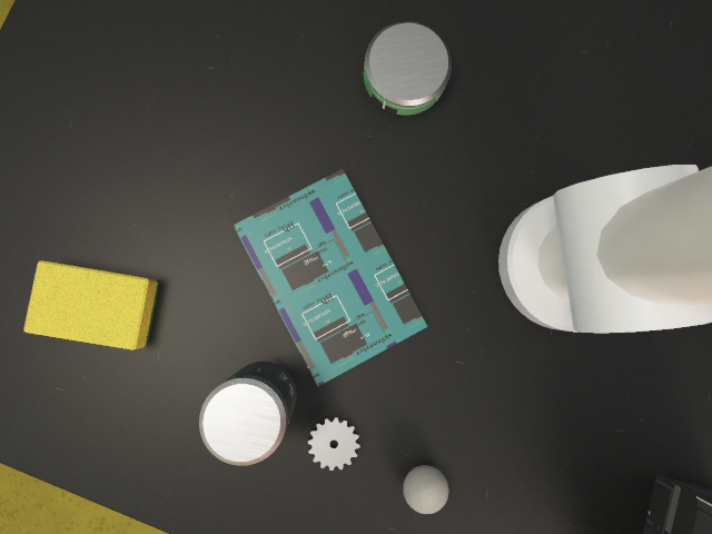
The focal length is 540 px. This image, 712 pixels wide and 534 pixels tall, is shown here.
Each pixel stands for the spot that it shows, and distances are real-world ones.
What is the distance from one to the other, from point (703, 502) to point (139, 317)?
528 mm

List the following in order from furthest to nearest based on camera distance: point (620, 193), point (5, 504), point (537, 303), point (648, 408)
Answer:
point (5, 504), point (648, 408), point (537, 303), point (620, 193)

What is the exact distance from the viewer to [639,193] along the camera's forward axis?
37.1 cm

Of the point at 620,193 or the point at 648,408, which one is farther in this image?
the point at 648,408

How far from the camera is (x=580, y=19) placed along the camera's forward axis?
0.56m

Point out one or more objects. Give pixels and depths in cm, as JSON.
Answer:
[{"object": "gear", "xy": [336, 451], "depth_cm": 51.4}, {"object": "can", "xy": [406, 68], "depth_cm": 51.7}, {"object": "book", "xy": [329, 277], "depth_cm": 52.3}]

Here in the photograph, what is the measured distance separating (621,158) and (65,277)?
561 millimetres

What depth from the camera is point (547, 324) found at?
510mm

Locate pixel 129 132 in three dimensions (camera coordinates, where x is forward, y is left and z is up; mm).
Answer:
(537, 227, 135)

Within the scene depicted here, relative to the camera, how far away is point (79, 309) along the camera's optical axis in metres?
0.49

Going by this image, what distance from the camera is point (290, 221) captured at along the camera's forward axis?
0.53m

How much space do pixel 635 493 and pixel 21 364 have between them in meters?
0.62

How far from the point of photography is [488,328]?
0.54m

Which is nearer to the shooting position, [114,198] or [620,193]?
[620,193]

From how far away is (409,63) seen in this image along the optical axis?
51.7cm

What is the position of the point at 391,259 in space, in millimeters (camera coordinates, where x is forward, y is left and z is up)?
(526, -34, 7)

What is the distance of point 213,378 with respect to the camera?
0.53 meters

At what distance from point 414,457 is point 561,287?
0.22 m
